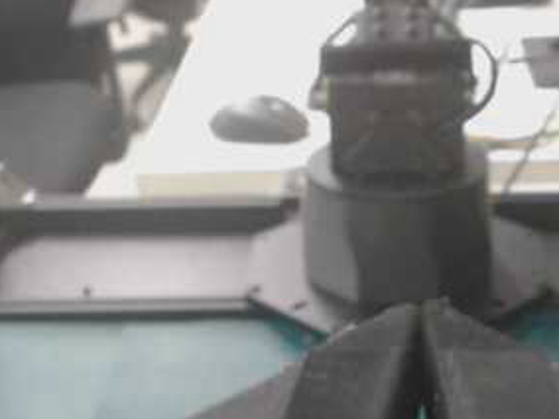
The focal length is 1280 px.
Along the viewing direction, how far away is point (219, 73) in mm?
Around 1336 millimetres
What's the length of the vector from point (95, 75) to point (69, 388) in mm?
Around 1148 millimetres
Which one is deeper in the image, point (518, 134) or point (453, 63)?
Point (518, 134)
